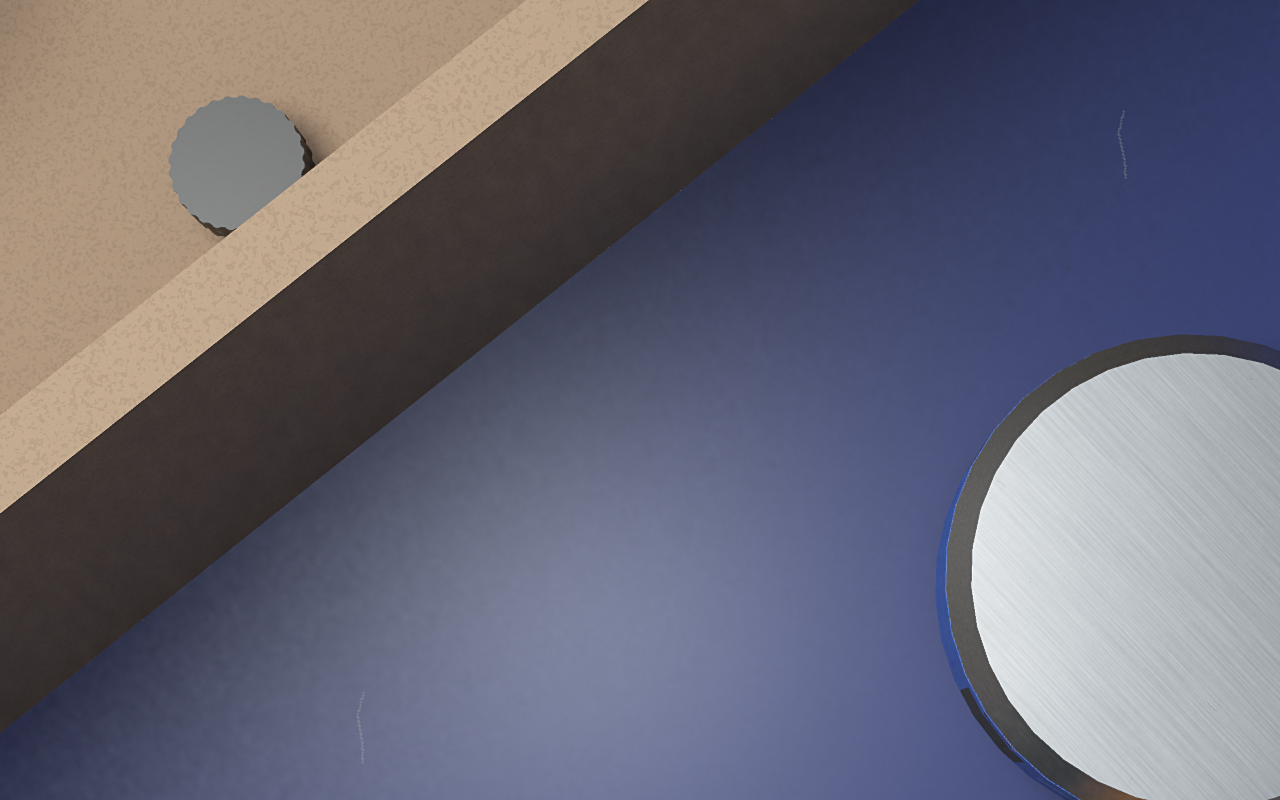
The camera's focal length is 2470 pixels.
The cap @ (235, 161) lies at roughly 457 mm from the camera.
Taking depth into account, the cap @ (235, 161) and pixel (442, 716) are 110 mm apart.
In this image, the depth of pixel (442, 716) is roughly 455 mm.
The distance of pixel (1223, 386) from pixel (116, 65) is about 216 mm.
The range from the camera to pixel (1192, 435) is 421 mm.
